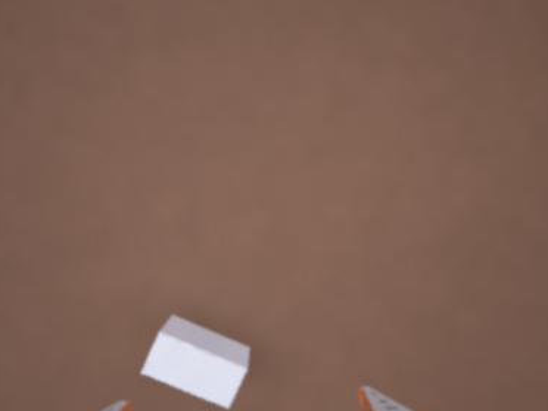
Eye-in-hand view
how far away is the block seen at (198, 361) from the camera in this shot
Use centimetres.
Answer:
25.4 cm
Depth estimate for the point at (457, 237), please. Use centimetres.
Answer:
30.1 cm
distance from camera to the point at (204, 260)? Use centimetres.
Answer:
29.4 cm
